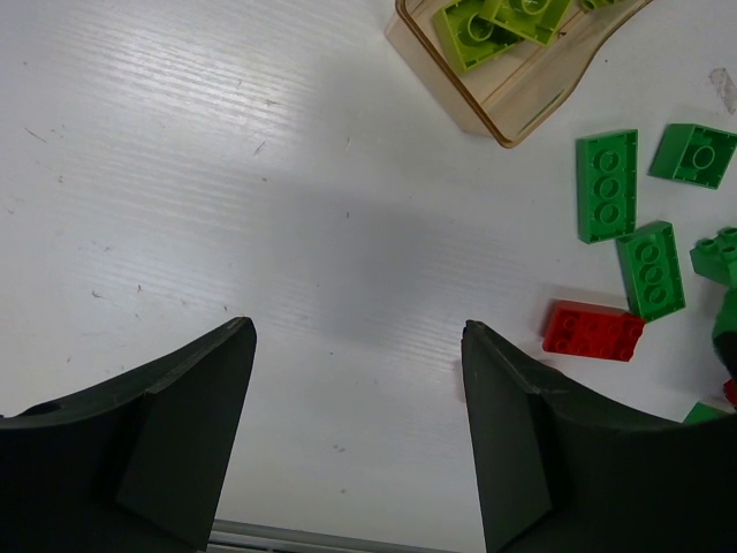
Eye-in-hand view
Tell me the distance between the camera and the dark green lego near (607,156).
A) 10.6 inches
B) 6.2 inches
A) 10.6 inches
how long is the thing, the dark green lego near (607,156)
A) 1.7 inches
B) 2.5 inches
B) 2.5 inches
Depth to the orange-tan container near (502,98), please.
A) 10.0 inches
B) 20.0 inches
C) 39.9 inches
D) 79.6 inches
A) 10.0 inches
check: width of the dark green lego near (607,156) < 1 inch?
A) Yes
B) No
B) No
